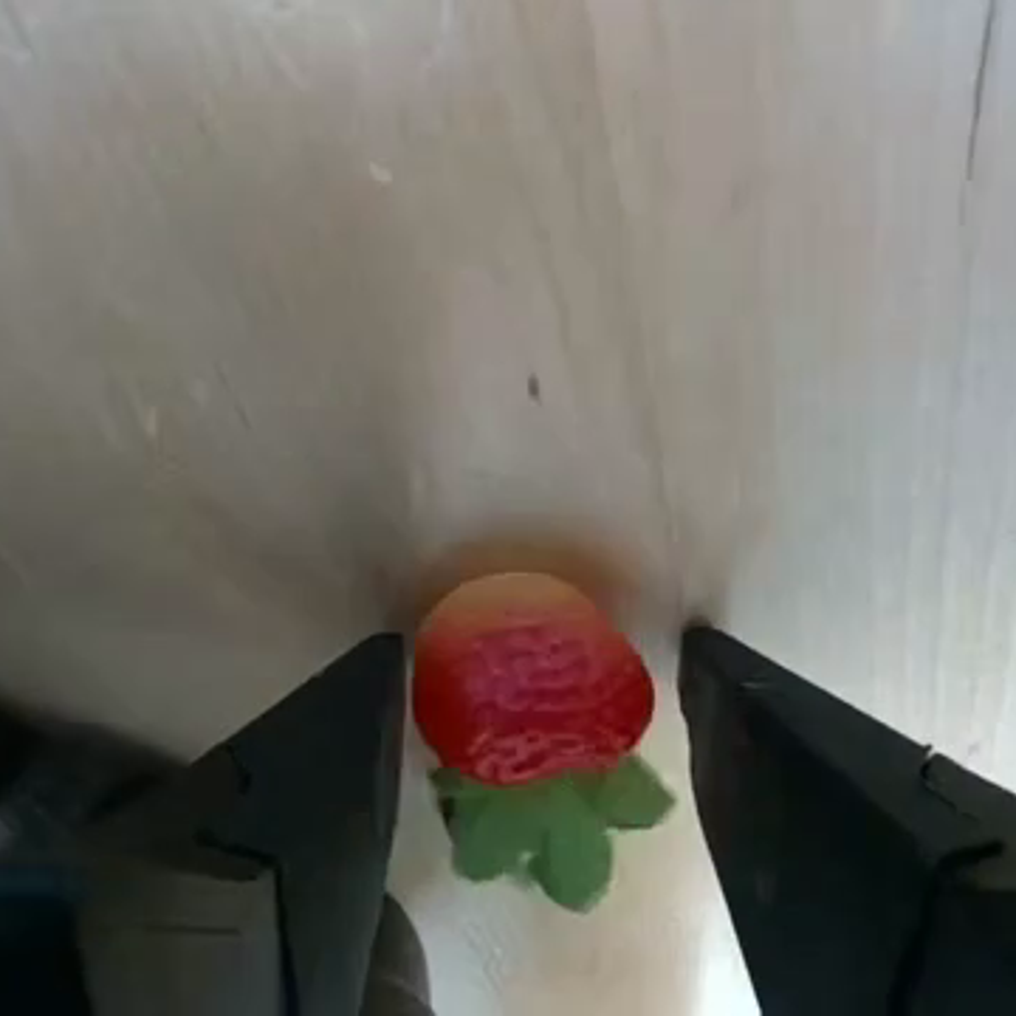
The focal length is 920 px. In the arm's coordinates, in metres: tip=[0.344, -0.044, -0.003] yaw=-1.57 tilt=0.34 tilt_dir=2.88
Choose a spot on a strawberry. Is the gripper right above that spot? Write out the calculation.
Strawberry: at (529, 678)
Where the gripper would land: (552, 676)
Error right in the picture ~ -0.003 m
Error up in the picture ~ 0.013 m
Picture right, in the arm's axes = (cos(yaw), sin(yaw)) = (cos(-1.57), sin(-1.57)) = (0.001, -1.000)
Picture up, in the arm's axes = (-sin(yaw), cos(yaw)) = (1.000, 0.001)
Move = error right * picture right + error up * picture up = -0.003 * (0.001, -1.000) + 0.013 * (1.000, 0.001) = (0.013, 0.003) m
Goal = tip + move = (0.344, -0.044) + (0.013, 0.003) = (0.357, -0.041) m
Distance to move = sqrt(0.013**2 + 0.003**2) = 0.013 m
Lined up (within 0.02 m)? 0.013 < 0.02, so yes
